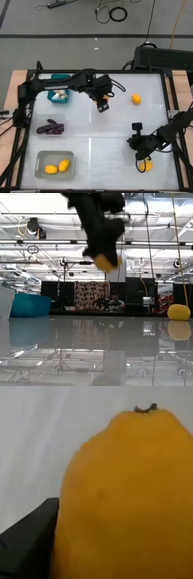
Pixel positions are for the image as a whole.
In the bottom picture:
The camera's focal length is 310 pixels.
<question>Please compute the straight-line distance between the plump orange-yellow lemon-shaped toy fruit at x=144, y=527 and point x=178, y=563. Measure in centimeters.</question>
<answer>Approx. 1.0 cm.</answer>
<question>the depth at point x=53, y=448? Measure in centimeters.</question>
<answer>Approx. 22.3 cm.</answer>
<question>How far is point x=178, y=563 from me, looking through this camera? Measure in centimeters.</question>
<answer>Approx. 6.9 cm.</answer>
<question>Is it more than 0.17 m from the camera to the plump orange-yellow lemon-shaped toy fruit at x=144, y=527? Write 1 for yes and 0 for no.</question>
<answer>0</answer>
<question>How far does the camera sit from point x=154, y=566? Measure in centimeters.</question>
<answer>Approx. 6.8 cm.</answer>
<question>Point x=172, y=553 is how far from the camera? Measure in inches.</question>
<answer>Approx. 2.7 in.</answer>
